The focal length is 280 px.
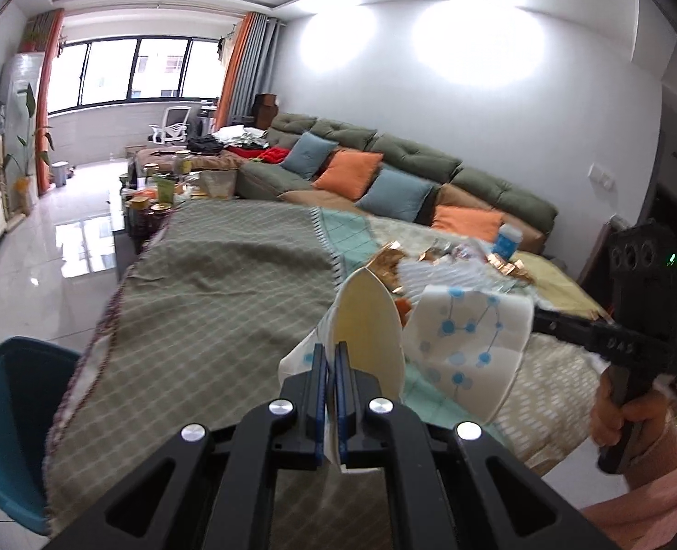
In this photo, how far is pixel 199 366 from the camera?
15.6cm

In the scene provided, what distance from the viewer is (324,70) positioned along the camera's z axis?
2.374 m

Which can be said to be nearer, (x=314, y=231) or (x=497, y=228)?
(x=314, y=231)

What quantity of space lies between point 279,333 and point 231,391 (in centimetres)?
6.0

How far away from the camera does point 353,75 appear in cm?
215.1

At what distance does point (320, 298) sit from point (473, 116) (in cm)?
191.7

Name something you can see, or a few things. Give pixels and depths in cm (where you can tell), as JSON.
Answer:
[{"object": "crushed paper cup", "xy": [368, 323]}, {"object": "teal bin", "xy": [5, 411]}, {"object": "sofa", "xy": [425, 172], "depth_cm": 164.4}]

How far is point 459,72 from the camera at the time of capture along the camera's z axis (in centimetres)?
149.9

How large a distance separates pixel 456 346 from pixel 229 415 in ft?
0.477

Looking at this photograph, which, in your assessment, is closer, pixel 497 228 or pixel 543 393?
pixel 543 393

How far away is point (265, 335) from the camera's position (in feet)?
0.638

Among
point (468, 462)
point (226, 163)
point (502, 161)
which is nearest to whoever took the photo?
point (468, 462)

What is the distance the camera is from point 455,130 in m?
1.655

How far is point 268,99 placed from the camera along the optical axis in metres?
2.805

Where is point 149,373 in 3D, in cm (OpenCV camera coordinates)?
(-11.6, 6.0, 13.8)

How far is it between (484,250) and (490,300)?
1.420ft

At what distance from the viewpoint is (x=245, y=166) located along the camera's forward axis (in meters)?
2.027

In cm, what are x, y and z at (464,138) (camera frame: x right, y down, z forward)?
(85.3, -92.3, 162.4)
